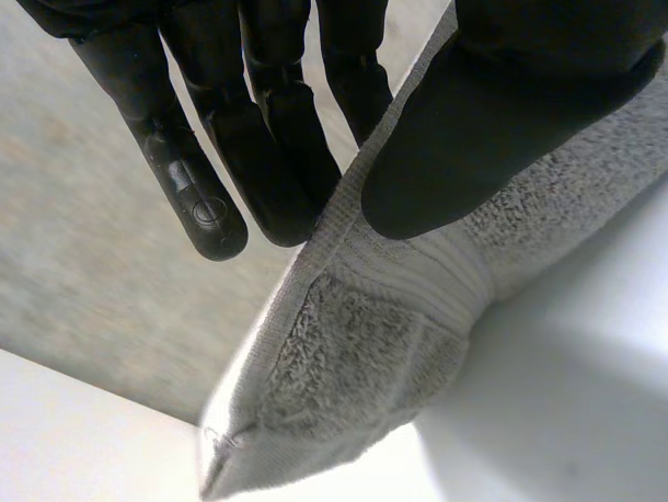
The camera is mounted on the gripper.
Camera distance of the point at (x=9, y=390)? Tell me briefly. In this image, the depth of the point at (x=9, y=390) is roughly 24.4 inches.
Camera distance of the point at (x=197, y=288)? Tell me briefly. In this image, the depth of the point at (x=197, y=288) is roughly 28.3 inches.
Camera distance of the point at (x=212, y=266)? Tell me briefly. In this image, the depth of the point at (x=212, y=266) is roughly 28.4 inches.
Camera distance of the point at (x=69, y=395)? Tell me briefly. In this image, the depth of the point at (x=69, y=395) is roughly 26.4 inches.
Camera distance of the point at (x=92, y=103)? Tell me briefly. In this image, the depth of the point at (x=92, y=103) is roughly 24.7 inches.
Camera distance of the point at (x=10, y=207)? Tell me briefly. In this image, the depth of the point at (x=10, y=207) is roughly 24.2 inches.
